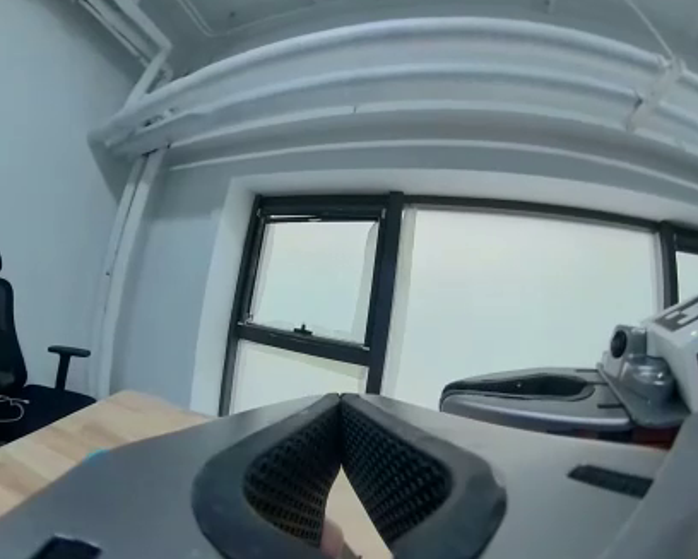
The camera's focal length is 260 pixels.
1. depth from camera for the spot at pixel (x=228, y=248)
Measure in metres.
approximately 1.4 meters
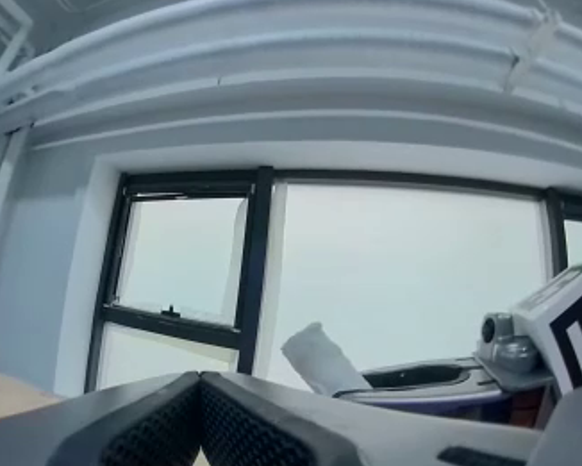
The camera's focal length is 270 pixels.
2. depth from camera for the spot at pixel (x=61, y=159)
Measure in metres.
approximately 1.2 meters
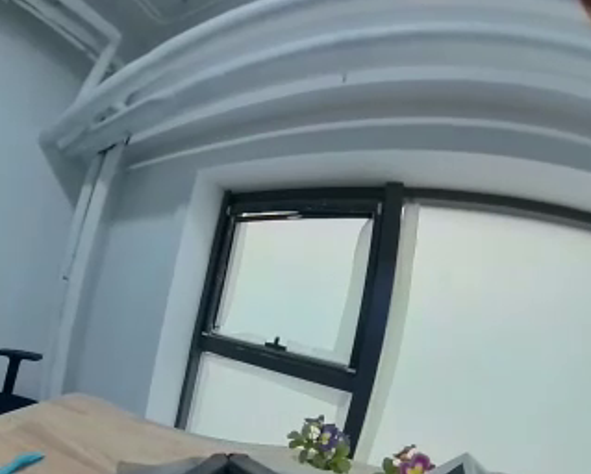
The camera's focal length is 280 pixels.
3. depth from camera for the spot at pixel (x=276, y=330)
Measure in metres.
approximately 1.3 meters
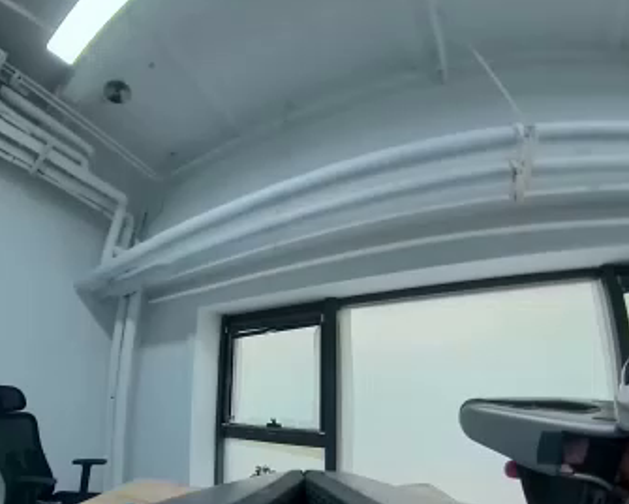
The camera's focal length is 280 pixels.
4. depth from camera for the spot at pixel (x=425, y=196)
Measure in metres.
approximately 1.2 meters
